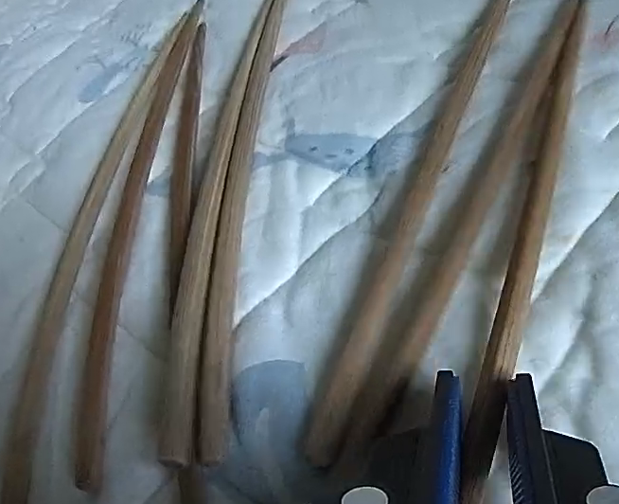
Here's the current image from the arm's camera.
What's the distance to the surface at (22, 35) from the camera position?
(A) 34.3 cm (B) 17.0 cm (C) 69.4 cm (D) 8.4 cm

A

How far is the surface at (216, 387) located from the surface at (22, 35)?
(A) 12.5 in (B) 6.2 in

A

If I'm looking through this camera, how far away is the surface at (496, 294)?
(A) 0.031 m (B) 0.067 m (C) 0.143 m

C

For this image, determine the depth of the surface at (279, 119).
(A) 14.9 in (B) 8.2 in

B

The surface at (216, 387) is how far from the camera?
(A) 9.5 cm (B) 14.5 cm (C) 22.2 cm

B

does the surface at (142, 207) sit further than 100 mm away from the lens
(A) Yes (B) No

A

